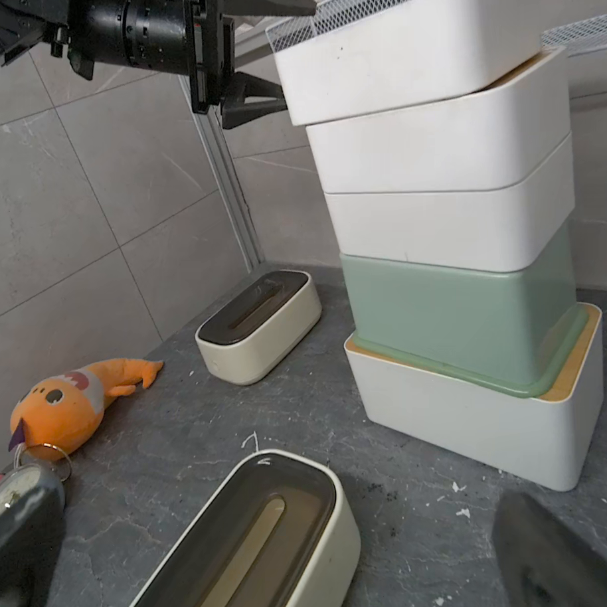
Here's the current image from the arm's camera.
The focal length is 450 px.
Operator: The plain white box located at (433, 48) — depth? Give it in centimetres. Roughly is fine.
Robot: 28 cm
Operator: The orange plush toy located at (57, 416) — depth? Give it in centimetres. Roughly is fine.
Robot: 59 cm
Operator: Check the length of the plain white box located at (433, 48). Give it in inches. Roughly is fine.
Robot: 7 in
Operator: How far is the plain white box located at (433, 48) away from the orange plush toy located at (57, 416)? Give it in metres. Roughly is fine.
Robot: 0.59 m
